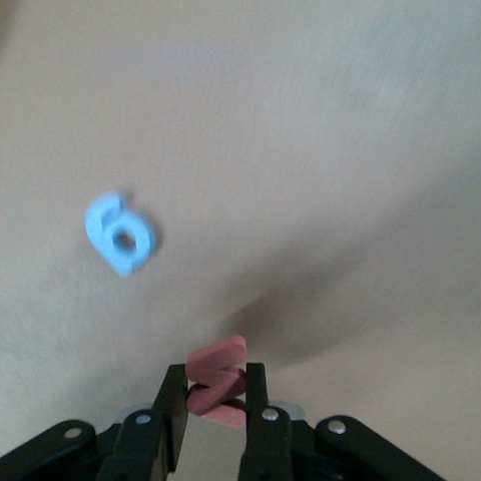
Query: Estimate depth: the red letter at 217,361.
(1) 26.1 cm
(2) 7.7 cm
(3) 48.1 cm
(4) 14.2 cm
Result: 4
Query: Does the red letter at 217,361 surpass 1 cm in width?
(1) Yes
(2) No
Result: 1
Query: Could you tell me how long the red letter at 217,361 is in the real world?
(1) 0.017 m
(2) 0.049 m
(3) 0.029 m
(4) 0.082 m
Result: 3
